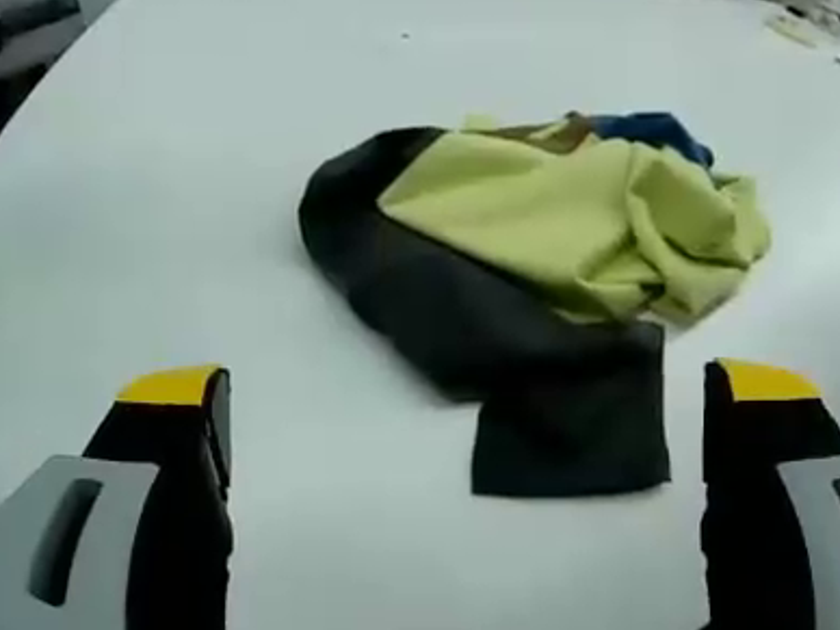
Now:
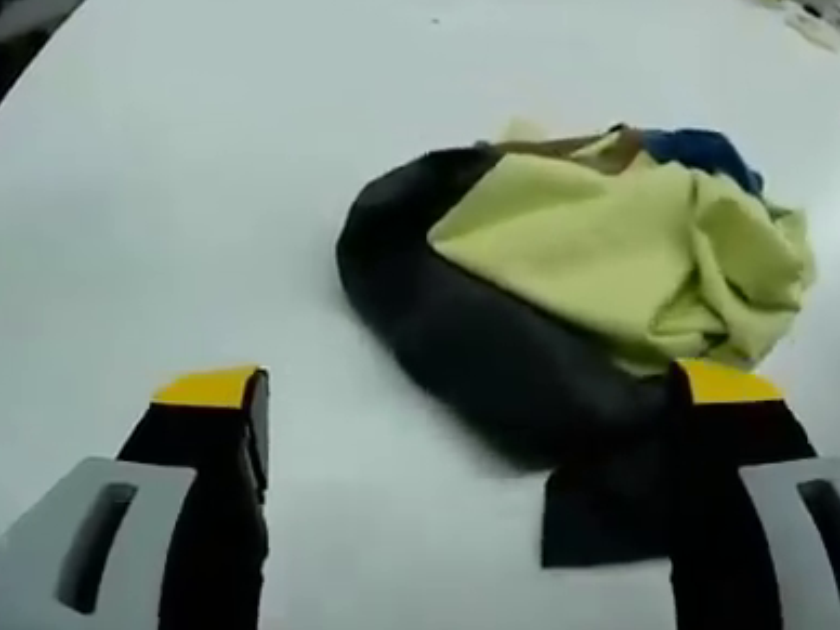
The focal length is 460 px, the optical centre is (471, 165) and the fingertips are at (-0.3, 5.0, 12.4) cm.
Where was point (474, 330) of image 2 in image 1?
[414, 275]
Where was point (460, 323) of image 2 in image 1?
[406, 274]
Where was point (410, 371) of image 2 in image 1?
[360, 314]
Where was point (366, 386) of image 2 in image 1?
[322, 331]
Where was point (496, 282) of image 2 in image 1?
[441, 240]
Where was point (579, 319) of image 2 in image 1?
[518, 272]
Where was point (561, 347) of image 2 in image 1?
[500, 296]
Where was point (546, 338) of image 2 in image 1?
[486, 288]
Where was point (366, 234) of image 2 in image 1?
[325, 200]
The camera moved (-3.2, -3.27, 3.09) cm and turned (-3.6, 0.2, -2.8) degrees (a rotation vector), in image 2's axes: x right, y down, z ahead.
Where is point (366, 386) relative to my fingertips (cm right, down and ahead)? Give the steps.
Same point in image 1: (322, 331)
Lens distortion: too large to triangulate
Estimated depth ≈ 18.1 cm
Right of the camera ≈ -4.6 cm
Down from the camera ≈ 9.7 cm
From the fingertips = (right, down, depth) − fingertips = (-4.6, 9.7, 18.1) − (-0.3, 5.0, 12.4) = (-4.3, 4.7, 5.7) cm
Between the fingers? no
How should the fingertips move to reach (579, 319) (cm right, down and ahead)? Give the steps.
Same point in image 1: (518, 272)
Lens distortion: too large to triangulate
Estimated depth ≈ 20.0 cm
Right of the camera ≈ 5.0 cm
Down from the camera ≈ 7.1 cm
From the fingertips = (right, down, depth) − fingertips = (5.0, 7.1, 20.0) − (-0.3, 5.0, 12.4) = (5.3, 2.1, 7.6) cm
Between the fingers? no
